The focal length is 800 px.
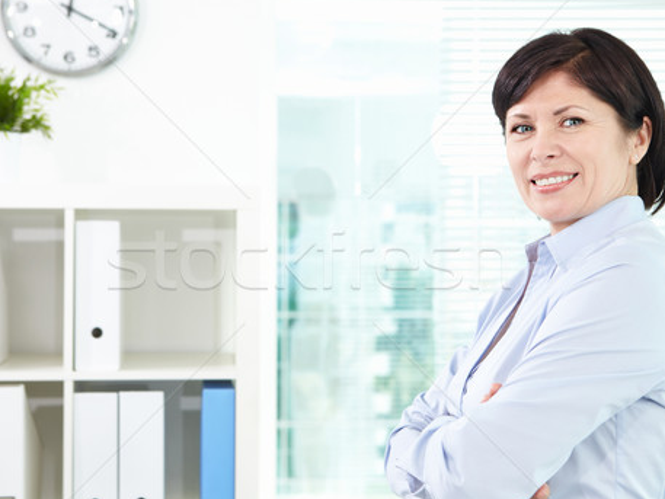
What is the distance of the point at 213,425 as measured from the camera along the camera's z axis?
1728 millimetres

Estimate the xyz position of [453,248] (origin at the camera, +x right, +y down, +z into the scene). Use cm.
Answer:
(33, 0, 220)

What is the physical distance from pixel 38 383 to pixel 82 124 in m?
0.66

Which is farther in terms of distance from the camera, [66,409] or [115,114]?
[115,114]

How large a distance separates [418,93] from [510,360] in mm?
1225

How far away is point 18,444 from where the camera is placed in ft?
5.57

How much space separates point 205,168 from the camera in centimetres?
206

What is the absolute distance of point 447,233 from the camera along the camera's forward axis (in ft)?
7.21

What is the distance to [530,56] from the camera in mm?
1151

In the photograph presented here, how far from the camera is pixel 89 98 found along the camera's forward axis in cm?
204

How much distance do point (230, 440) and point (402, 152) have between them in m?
0.92

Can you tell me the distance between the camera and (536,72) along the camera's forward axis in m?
1.14

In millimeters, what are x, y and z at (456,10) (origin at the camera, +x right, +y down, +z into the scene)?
(335, -647, 2187)

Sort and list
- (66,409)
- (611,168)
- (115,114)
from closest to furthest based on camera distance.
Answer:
(611,168)
(66,409)
(115,114)

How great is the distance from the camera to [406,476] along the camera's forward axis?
120cm

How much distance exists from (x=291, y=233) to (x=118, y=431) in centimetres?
72

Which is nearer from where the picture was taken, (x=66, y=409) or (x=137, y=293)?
(x=66, y=409)

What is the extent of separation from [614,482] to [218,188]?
1002 mm

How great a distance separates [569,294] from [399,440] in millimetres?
411

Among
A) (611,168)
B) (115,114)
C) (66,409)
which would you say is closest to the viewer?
(611,168)

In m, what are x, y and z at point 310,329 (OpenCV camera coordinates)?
(-0.06, 0.22, 2.19)

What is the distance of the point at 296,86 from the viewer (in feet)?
7.16
